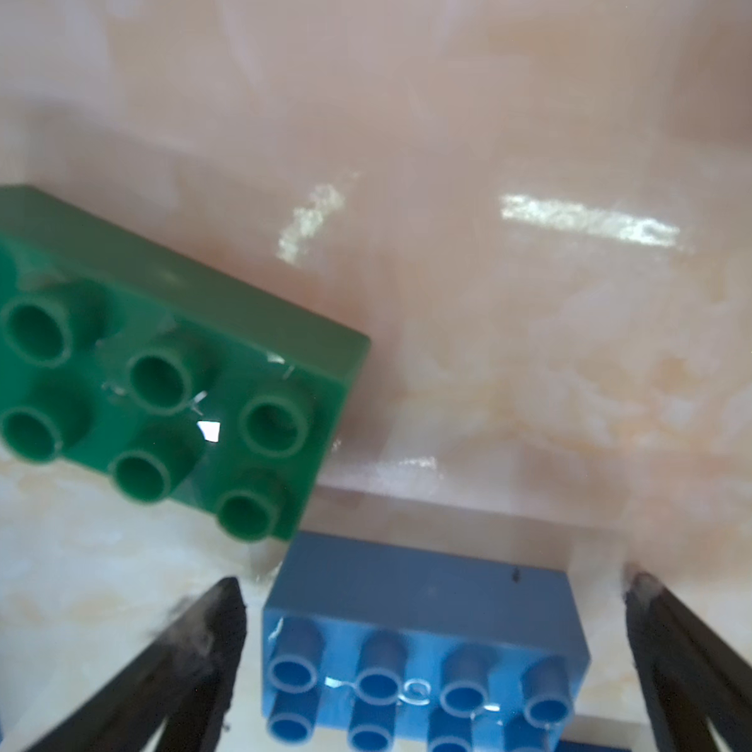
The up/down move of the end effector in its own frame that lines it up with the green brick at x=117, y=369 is 5.9 centimetres up.
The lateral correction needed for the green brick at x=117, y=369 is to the left.
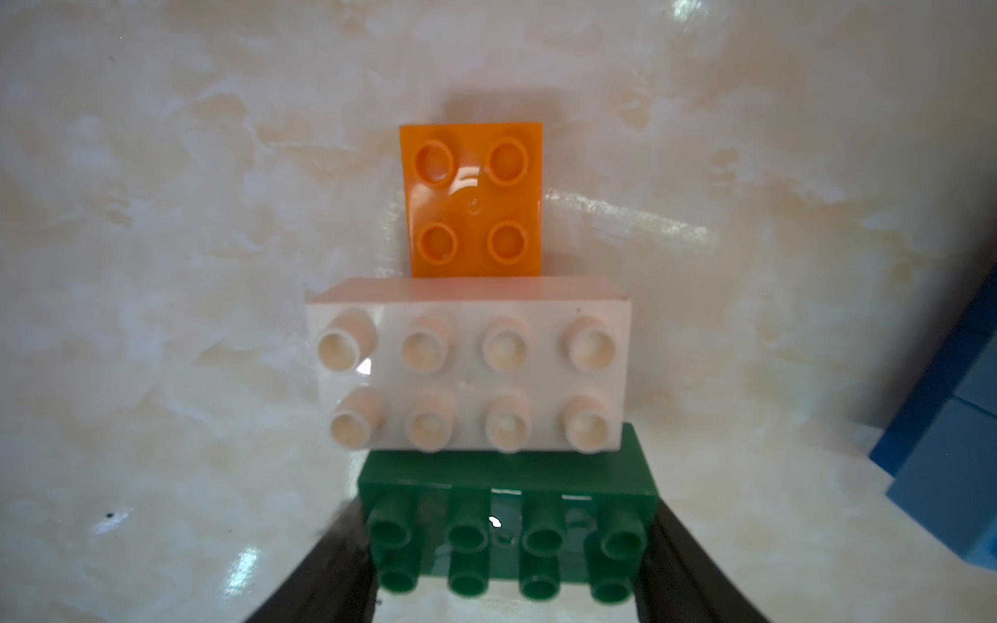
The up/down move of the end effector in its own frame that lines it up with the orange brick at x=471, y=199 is 7.3 centimetres up.
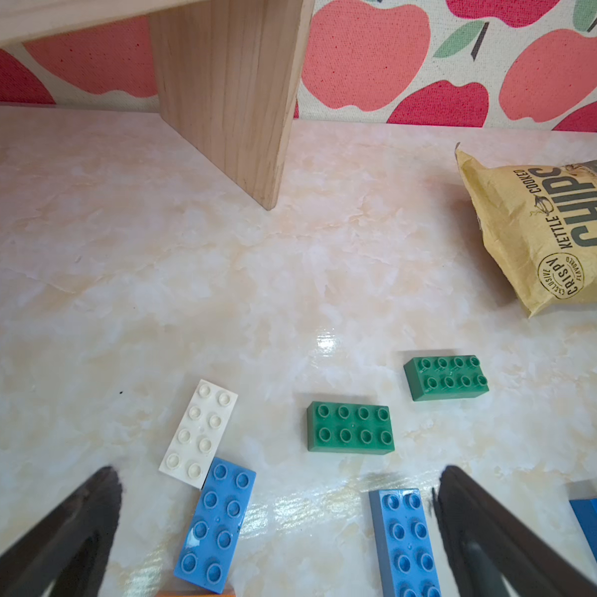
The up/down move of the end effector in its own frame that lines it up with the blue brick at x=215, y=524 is 13.1 centimetres down.
